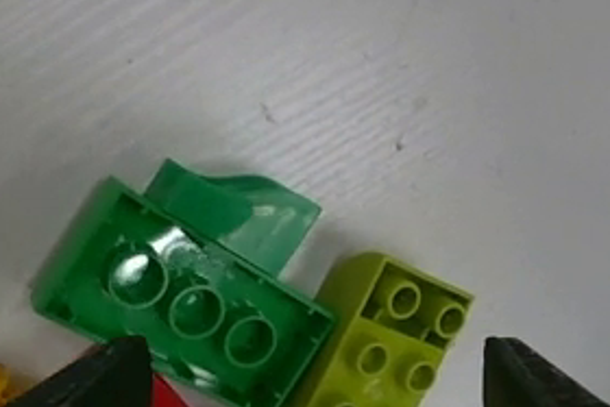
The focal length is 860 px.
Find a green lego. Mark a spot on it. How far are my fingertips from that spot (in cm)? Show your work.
Where the fingertips would meet: pixel (310, 355), depth ≈ 14.9 cm
Green lego: pixel (229, 331), depth ≈ 19.3 cm
Forward = object depth − fingertip depth = 19.3 − 14.9 = 4.4 cm
Right of the fingertips ≈ -2.0 cm
Down from the fingertips ≈ -0.1 cm
Total distance = √(forward² + right² + down²) = √(4.4² + (-2.0)² + (-0.1)²) = 4.8 cm
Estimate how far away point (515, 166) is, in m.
0.233
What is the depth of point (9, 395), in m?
0.181
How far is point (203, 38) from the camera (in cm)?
18.2
